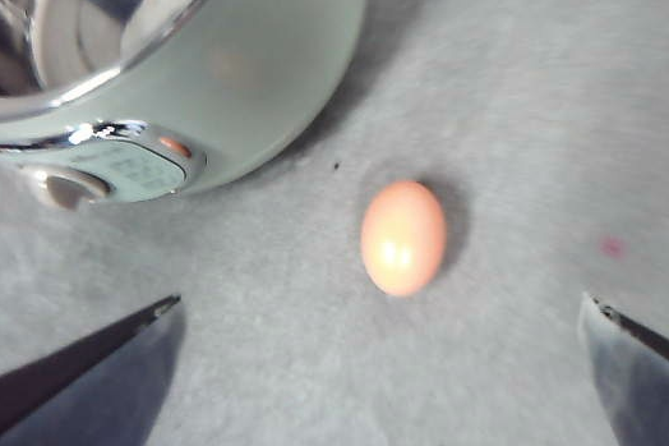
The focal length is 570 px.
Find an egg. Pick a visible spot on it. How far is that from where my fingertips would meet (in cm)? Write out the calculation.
Where the fingertips would meet: at (395, 311), depth ~ 13.4 cm
Egg: at (404, 235), depth ~ 28.1 cm
Ahead = object depth - fingertip depth = 28.1 - 13.4 = 14.7 cm
Right of the fingertips ~ 0.4 cm
Down from the fingertips ~ -0.8 cm
Distance = sqrt(ahead**2 + right**2 + down**2) = sqrt(14.7**2 + 0.4**2 + (-0.8)**2) = 14.7 cm
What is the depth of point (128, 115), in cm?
24.8
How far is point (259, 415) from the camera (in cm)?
31.5
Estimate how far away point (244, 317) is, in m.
0.333
